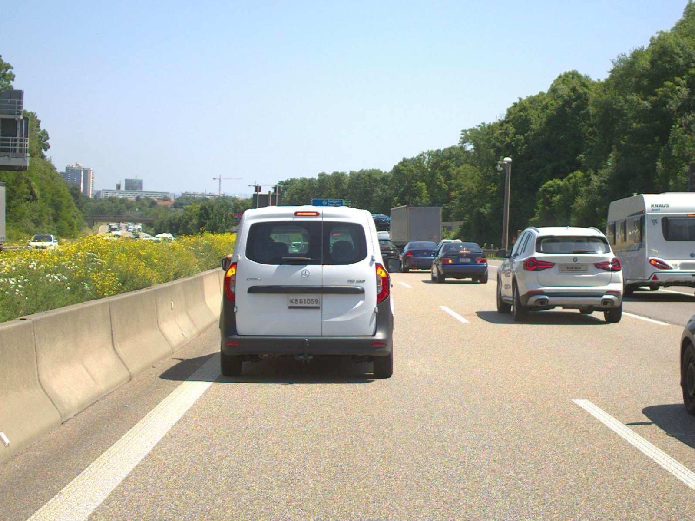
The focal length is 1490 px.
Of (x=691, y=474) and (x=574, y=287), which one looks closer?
(x=691, y=474)

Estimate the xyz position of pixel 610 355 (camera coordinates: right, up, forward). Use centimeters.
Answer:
(334, -120, 1886)

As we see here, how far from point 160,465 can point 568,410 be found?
14.6 feet

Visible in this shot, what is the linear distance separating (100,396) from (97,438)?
184 centimetres

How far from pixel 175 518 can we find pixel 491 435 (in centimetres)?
383

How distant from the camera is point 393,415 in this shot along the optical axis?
12.5 m

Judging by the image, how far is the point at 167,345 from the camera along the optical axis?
691 inches

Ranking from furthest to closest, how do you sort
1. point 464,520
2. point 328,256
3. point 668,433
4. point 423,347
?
point 423,347 → point 328,256 → point 668,433 → point 464,520

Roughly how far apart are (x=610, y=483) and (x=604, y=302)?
1588 cm

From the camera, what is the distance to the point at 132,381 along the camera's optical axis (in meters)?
14.4

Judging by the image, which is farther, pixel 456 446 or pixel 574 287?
pixel 574 287

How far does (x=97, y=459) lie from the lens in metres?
9.91

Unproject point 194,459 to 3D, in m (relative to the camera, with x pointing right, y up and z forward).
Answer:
(-1.02, -1.32, 9.94)

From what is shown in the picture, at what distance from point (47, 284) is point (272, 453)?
223 inches

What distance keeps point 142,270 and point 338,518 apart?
11147mm

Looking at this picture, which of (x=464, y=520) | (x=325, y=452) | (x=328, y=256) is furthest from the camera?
(x=328, y=256)

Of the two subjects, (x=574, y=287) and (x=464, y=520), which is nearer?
(x=464, y=520)

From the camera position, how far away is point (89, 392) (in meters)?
12.4

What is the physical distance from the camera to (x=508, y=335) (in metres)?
22.4

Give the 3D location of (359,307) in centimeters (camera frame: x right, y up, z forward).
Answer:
(11, -46, 1449)

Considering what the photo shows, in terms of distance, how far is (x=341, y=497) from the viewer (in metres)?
8.55

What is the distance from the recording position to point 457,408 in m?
13.1

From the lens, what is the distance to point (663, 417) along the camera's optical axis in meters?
12.6
